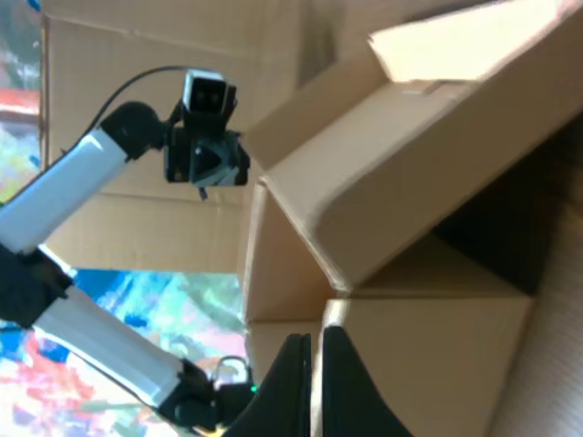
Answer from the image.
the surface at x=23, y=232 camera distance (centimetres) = 49.1
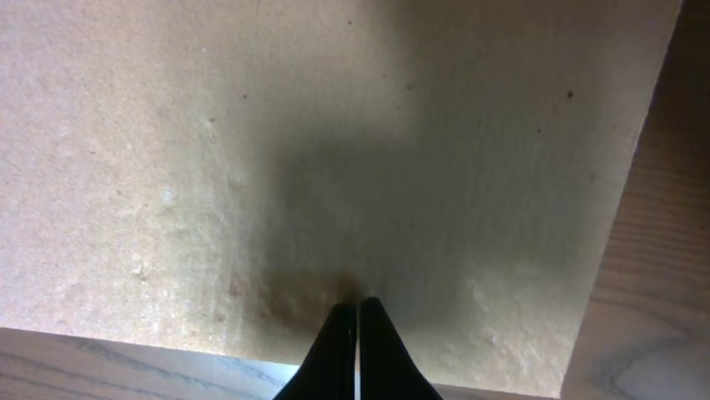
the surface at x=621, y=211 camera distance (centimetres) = 19.7
